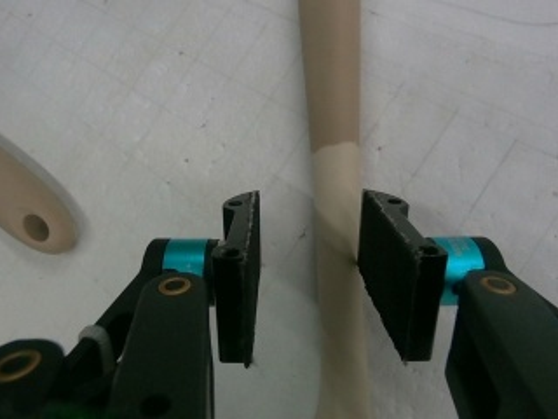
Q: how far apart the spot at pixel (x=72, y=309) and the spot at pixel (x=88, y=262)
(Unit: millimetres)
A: about 19 mm
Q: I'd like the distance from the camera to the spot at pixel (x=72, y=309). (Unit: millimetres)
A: about 148 mm
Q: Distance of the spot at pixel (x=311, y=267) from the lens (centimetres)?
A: about 12.5 cm
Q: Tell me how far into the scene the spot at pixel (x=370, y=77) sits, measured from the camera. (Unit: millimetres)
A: about 131 mm
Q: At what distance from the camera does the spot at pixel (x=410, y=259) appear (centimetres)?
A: about 7.1 cm
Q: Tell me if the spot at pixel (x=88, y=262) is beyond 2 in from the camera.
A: yes
